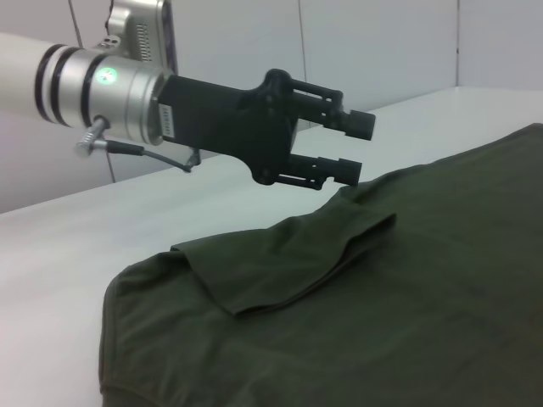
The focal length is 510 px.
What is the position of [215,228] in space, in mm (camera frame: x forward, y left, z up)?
(571, 69, -26)

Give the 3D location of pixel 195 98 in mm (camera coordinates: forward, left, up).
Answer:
(361, 57, 75)

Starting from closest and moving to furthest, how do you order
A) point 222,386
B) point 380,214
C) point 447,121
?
point 222,386 → point 380,214 → point 447,121

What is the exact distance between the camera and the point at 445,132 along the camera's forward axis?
83.5cm

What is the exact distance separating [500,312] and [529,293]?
0.115 ft

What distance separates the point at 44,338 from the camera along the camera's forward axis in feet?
1.318

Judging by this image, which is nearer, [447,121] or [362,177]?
[362,177]

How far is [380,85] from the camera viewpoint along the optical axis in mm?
1066

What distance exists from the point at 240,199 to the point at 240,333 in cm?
30.0

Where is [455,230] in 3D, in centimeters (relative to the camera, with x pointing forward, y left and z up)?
(49.4, -17.1, -2.4)

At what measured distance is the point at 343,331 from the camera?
0.360 meters

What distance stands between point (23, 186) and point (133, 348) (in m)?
0.494

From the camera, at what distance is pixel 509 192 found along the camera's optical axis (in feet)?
1.855

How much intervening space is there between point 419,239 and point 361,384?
0.207 m

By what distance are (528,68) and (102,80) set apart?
3.092 ft

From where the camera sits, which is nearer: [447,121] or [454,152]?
[454,152]

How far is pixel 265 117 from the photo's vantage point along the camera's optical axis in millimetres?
360

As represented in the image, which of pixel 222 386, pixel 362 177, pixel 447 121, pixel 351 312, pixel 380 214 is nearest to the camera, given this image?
pixel 222 386

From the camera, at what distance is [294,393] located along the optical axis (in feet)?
1.000

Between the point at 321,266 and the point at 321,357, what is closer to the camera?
the point at 321,357

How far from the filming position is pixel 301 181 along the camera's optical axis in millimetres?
394

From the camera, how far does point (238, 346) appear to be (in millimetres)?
354

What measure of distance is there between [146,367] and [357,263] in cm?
19.9
